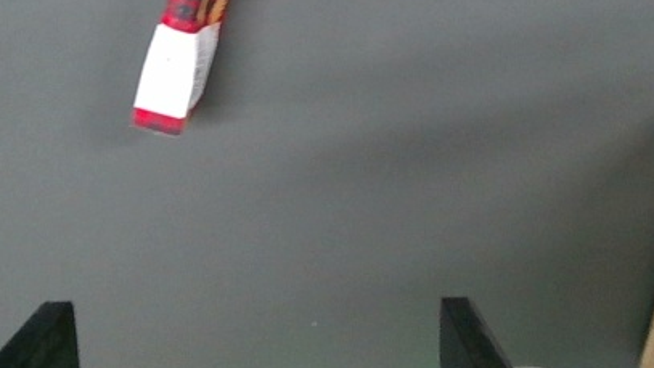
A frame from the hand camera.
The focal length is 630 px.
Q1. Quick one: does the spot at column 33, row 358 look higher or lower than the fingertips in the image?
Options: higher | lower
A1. lower

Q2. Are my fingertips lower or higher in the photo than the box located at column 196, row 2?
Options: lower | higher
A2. lower

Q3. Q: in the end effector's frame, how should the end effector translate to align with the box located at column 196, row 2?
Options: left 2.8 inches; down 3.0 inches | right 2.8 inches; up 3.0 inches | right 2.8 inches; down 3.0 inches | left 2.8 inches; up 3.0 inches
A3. left 2.8 inches; up 3.0 inches

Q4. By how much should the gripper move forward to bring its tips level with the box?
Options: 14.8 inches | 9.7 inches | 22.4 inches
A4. 14.8 inches

